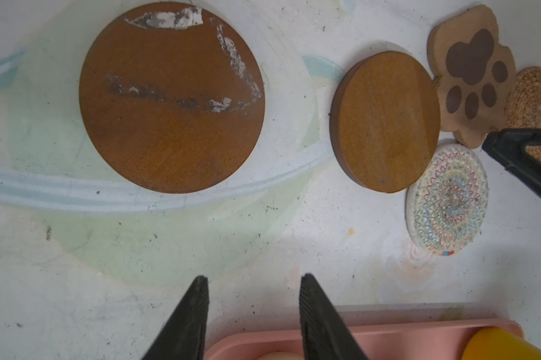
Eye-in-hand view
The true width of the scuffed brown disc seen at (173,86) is 0.11m.
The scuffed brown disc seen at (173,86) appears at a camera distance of 0.15m.
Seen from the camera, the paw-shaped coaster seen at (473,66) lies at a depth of 0.24m.
